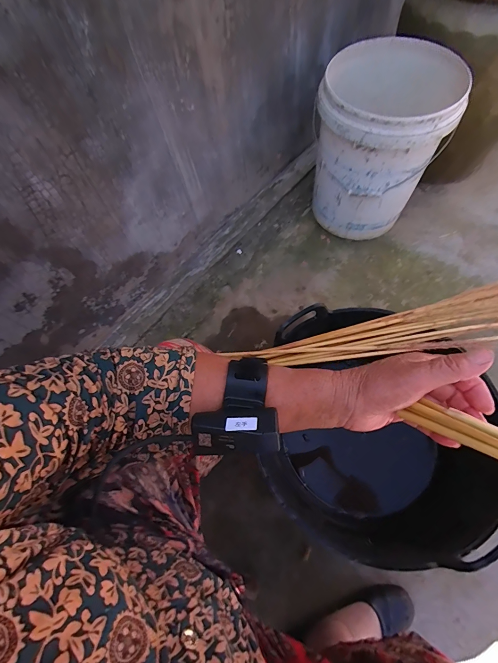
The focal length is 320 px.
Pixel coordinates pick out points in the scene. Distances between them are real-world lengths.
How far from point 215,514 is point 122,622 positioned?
0.508m

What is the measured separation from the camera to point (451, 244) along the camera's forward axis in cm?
91.6

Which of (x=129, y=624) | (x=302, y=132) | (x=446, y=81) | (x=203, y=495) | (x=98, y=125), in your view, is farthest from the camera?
(x=302, y=132)

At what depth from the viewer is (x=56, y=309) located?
65.7cm

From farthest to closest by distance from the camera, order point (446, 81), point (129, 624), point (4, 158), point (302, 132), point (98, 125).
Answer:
point (302, 132)
point (446, 81)
point (98, 125)
point (4, 158)
point (129, 624)

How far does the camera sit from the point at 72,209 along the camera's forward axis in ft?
1.845

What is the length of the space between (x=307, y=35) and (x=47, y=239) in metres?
0.785

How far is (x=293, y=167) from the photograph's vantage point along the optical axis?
1029mm

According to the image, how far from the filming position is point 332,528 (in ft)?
1.793

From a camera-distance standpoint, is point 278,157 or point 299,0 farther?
point 278,157

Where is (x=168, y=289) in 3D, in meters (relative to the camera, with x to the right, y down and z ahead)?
(-0.218, -0.113, 0.863)

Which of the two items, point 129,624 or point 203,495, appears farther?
point 203,495

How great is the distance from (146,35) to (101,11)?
8.5cm

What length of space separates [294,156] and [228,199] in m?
0.307

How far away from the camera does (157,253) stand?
0.791 meters

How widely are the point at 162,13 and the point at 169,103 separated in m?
0.116

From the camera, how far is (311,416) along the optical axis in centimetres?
28.2

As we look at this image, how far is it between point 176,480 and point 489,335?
0.595m

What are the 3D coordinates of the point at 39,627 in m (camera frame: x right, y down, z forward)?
(-0.105, 0.148, 0.159)

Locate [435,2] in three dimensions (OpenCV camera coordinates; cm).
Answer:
(41.6, -73.2, 70.8)

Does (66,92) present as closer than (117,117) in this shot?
Yes

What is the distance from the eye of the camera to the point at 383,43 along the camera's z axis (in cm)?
71.0

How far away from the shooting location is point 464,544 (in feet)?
1.528
